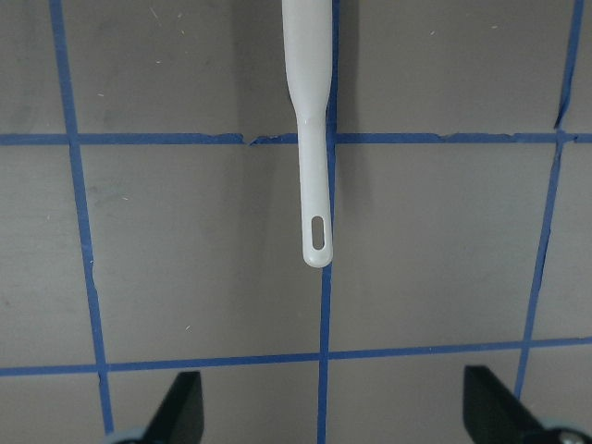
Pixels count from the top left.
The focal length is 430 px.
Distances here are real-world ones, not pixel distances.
The direct distance between point [562, 397] and point [458, 178] works out to 12.7 inches.
The direct distance between point [565, 413] and point [398, 413] works out to 8.6 inches.
The direct distance between point [226, 258] and point [565, 234] works out to 14.4 inches.
The z-distance from the camera to point [226, 258] is 17.1 inches.
